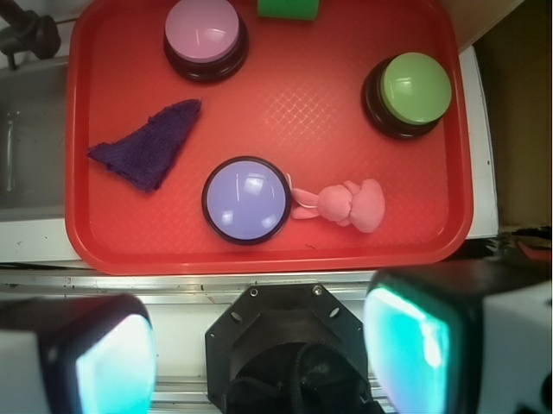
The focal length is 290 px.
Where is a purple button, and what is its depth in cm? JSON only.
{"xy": [245, 199], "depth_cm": 25.9}
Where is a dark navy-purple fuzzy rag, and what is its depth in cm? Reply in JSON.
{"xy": [149, 147], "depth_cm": 27.8}
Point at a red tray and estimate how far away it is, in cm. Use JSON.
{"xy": [294, 112], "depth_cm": 29.5}
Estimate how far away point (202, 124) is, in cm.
29.1
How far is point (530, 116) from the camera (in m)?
0.28
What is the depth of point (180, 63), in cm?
27.8
